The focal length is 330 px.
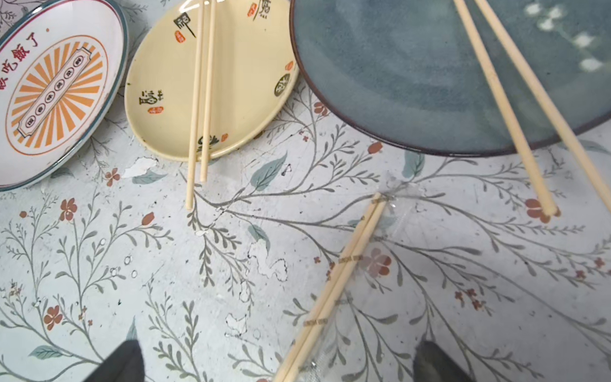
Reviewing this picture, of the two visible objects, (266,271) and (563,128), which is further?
(266,271)

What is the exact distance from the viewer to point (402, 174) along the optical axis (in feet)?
0.68

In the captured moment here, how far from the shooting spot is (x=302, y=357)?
0.616 ft

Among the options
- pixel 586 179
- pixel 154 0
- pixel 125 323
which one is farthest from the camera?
pixel 154 0

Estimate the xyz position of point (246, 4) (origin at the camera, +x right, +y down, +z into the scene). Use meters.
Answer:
(-0.050, -0.146, 0.268)

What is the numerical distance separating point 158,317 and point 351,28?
228 mm

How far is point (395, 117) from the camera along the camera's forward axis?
198 millimetres

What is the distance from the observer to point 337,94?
0.679ft

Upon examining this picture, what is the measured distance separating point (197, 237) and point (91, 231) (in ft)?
0.31

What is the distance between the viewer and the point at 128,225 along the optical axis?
0.796 ft

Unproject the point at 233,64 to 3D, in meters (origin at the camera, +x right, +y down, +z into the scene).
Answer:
(-0.060, -0.097, 0.262)

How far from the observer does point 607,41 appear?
18.9cm

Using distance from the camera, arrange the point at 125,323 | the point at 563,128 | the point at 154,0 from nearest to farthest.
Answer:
the point at 563,128 < the point at 125,323 < the point at 154,0

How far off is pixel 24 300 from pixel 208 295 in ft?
0.53

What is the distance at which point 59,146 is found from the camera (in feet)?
0.90

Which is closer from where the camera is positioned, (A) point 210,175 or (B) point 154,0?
(A) point 210,175

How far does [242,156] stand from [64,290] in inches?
6.50

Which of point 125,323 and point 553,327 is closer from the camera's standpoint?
point 553,327

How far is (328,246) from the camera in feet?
0.67

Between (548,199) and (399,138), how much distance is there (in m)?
0.07

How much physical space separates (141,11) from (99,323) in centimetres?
27.2

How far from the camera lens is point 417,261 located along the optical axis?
19.2 cm

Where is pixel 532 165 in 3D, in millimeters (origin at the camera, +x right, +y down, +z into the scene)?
(104, -11, 161)
